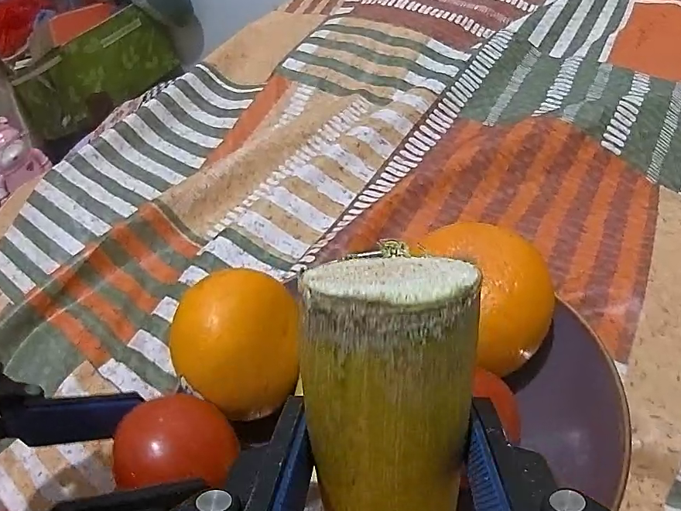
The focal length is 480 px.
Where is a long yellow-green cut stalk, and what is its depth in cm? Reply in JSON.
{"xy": [388, 330], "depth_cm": 8.8}
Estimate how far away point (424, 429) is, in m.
0.10
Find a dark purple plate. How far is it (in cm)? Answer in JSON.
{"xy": [573, 403], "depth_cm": 17.6}
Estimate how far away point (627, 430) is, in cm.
15.5
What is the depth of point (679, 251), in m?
0.22
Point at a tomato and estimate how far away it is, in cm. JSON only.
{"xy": [172, 438], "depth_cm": 14.1}
